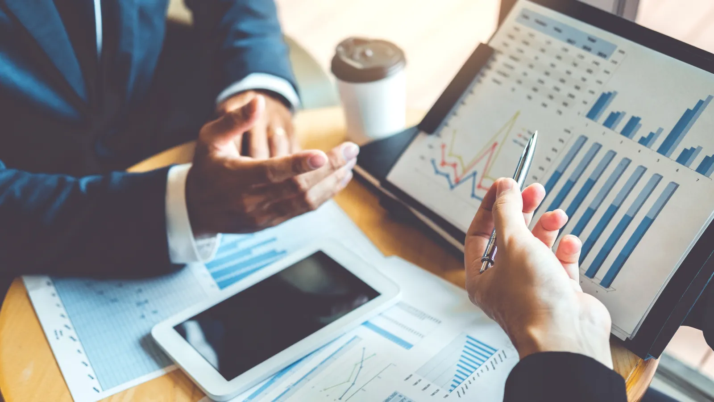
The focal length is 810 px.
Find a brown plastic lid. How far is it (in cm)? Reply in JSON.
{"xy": [366, 60], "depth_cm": 88.9}
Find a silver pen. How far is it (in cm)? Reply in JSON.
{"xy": [520, 180], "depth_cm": 68.0}
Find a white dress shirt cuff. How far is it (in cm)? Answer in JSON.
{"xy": [183, 224], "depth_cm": 81.4}
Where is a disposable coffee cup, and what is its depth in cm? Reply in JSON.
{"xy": [371, 87], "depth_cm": 89.1}
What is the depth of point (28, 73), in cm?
89.5
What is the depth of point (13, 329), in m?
0.760
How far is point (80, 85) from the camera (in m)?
0.936
